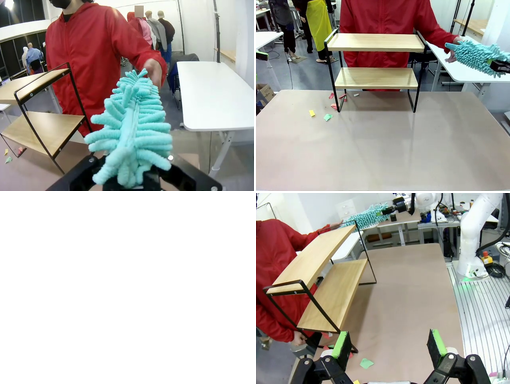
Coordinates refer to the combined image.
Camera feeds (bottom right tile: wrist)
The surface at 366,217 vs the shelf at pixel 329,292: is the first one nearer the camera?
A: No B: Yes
A
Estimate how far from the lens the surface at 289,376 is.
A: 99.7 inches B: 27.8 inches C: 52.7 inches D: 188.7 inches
C
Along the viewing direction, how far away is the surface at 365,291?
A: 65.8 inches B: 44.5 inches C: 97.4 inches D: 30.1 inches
D
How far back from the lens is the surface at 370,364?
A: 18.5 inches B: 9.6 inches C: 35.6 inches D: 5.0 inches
A
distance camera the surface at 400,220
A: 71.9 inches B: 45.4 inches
A
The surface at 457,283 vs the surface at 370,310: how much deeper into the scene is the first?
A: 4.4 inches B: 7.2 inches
B
